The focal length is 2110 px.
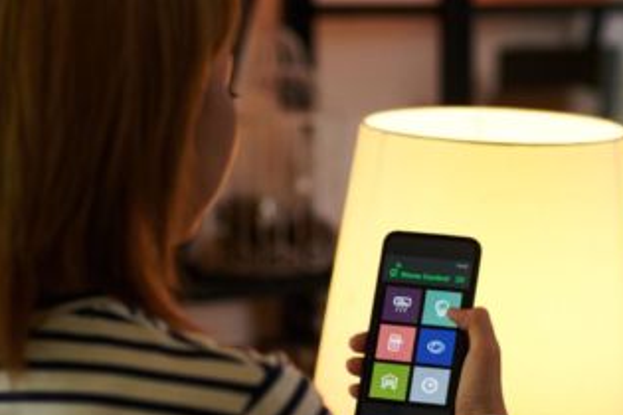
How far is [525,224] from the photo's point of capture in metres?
1.71

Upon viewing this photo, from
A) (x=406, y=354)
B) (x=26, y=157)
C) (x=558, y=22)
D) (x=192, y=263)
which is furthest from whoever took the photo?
(x=558, y=22)

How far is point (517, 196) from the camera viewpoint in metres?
1.70

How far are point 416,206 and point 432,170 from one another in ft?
0.11

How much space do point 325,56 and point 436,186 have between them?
1.55 m

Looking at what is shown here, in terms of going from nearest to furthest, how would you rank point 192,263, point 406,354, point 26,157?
point 26,157
point 406,354
point 192,263

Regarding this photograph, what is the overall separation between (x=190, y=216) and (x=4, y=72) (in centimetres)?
16

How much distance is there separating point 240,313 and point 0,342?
1.95 meters

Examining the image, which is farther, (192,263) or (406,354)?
(192,263)

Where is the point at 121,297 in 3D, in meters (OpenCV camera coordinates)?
(-0.11, 0.05, 1.27)

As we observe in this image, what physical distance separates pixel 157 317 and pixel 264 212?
161cm

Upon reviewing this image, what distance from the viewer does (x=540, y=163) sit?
1705 millimetres

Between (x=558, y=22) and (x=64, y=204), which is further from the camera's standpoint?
(x=558, y=22)

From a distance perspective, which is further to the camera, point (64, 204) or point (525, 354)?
point (525, 354)

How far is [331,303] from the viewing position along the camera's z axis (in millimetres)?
1803

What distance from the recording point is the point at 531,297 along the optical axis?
5.63 ft

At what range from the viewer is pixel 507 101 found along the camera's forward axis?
3289 mm

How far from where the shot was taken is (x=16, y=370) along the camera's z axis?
1237 mm

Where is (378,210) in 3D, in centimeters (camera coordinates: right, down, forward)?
(6, 0, 176)

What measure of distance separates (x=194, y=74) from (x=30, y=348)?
0.19 m

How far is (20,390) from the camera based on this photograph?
4.06 feet

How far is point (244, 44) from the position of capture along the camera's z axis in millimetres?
2900

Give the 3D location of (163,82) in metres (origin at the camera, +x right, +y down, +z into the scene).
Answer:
(-0.09, -0.07, 1.26)
